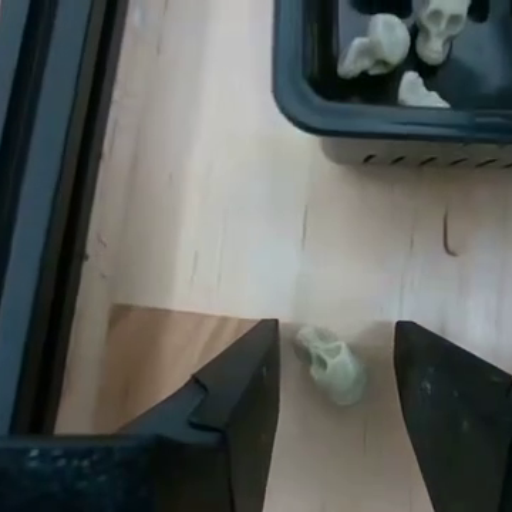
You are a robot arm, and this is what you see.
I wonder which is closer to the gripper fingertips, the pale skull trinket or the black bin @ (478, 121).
pale skull trinket
